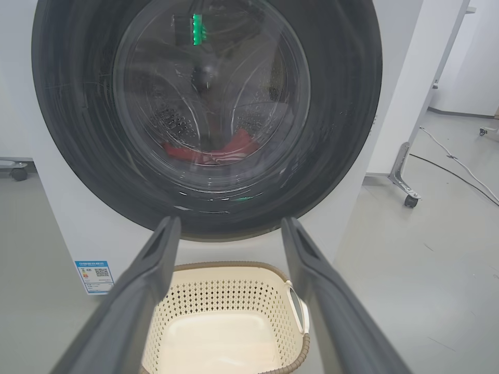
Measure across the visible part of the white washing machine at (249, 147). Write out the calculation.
True size ~ 53.7 cm
Edge pixels: (30, 147), (372, 147)
Apparent size = 372 - 30 = 342 px
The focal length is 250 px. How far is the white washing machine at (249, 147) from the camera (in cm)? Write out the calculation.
Distance = focal length * true size / apparent size = 250 * 53.7 / 342 = 39.3 cm
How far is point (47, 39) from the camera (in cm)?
26.8
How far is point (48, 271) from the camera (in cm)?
62.2
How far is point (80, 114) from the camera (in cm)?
33.2
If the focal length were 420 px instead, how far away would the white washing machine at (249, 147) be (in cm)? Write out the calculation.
Distance = focal length * true size / apparent size = 420 * 53.7 / 342 = 65.9 cm
